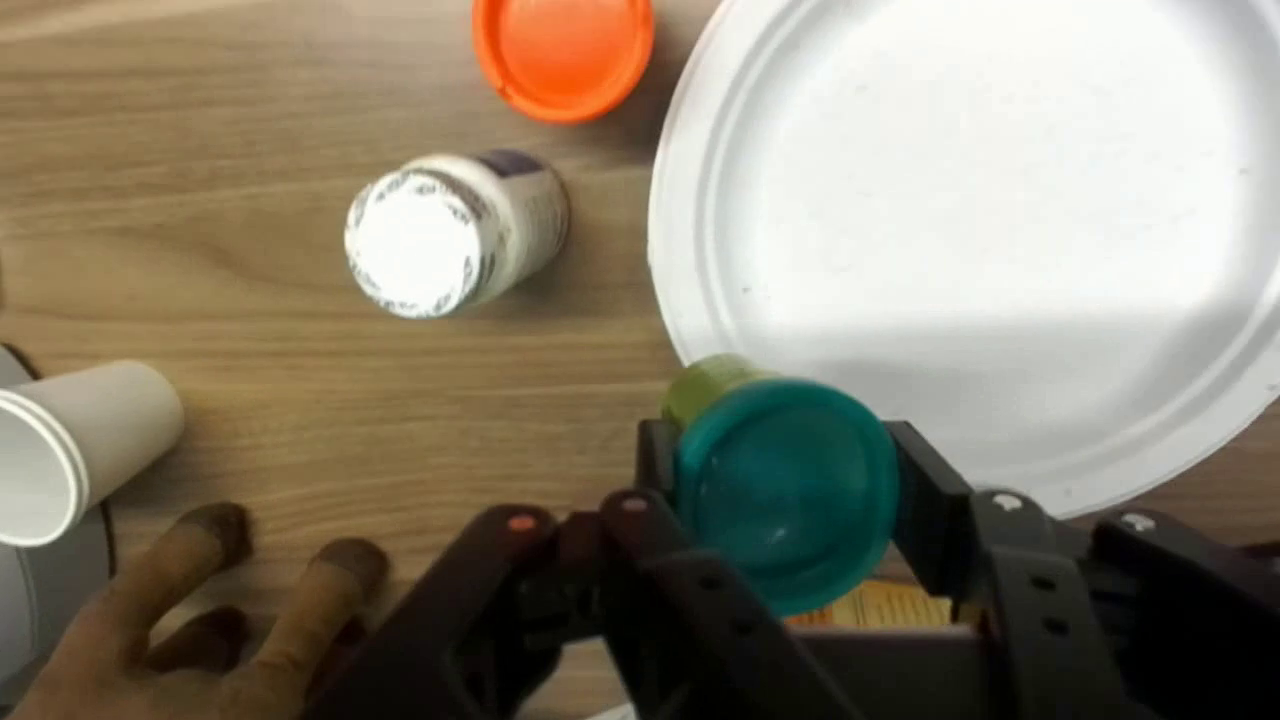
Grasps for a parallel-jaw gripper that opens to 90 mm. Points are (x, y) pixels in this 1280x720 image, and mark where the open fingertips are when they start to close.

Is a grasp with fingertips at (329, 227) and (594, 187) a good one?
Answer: Yes

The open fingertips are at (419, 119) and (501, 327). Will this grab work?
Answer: Yes

